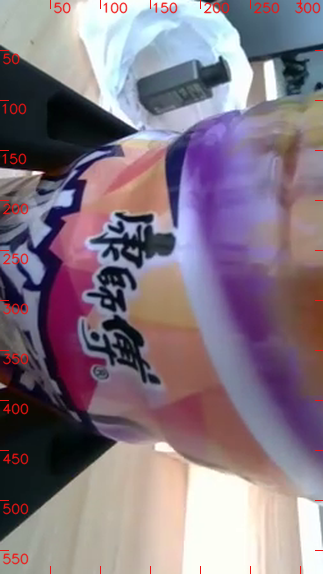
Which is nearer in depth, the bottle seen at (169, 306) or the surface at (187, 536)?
The bottle seen at (169, 306).
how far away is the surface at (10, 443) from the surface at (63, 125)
About 6.2 cm.
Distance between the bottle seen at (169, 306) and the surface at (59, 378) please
About 2.9 cm.
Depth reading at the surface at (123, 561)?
About 43.1 cm.
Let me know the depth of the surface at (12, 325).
About 8.1 cm.
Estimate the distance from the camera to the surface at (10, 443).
About 7.8 cm.
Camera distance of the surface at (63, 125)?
About 8.6 cm.
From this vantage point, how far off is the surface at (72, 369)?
About 7.6 cm.
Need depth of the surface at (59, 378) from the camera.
About 7.9 cm.
